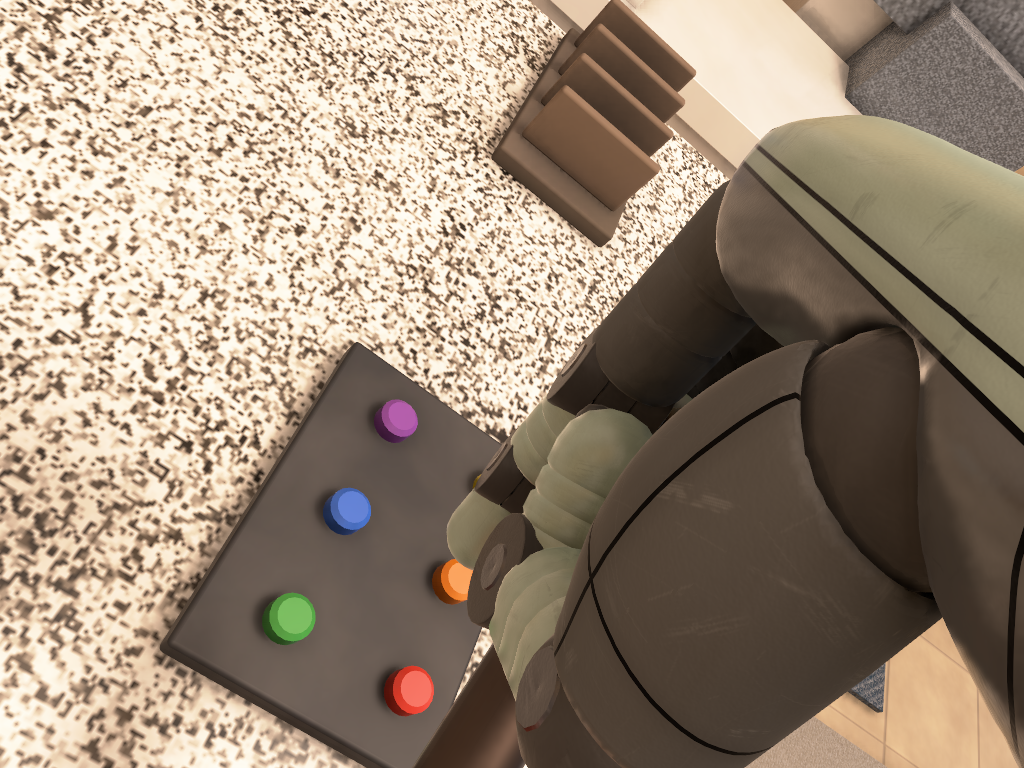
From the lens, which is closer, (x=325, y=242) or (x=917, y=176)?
(x=917, y=176)

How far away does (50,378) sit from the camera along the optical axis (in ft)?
0.987

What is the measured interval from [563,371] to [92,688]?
0.191 meters

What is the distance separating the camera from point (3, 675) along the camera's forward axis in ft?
0.848

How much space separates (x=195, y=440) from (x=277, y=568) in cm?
5.7

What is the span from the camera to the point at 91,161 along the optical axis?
0.343 metres

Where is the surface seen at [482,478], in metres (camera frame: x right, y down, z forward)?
(-0.007, 0.021, 0.196)

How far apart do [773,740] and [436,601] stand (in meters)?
0.239

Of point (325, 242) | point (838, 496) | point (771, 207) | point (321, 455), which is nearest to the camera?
point (838, 496)

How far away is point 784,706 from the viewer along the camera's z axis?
9.8 cm

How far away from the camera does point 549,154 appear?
48.1 cm

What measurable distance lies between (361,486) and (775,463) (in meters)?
0.261

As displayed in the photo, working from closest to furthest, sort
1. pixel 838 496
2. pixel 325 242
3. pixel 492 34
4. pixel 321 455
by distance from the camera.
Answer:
pixel 838 496 → pixel 321 455 → pixel 325 242 → pixel 492 34

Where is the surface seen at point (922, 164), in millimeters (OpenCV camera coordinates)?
(50, -27, 107)

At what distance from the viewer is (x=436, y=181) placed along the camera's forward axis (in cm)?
44.6

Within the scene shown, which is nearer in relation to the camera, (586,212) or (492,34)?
(586,212)

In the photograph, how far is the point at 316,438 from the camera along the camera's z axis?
13.11 inches

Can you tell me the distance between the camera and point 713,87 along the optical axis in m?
1.265

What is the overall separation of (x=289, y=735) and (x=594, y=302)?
269 mm

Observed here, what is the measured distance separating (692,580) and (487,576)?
7.0 cm

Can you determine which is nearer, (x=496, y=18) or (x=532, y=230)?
(x=532, y=230)

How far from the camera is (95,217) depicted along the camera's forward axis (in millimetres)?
334

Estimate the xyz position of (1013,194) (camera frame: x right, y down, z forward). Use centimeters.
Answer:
(5.4, -2.0, 9.4)
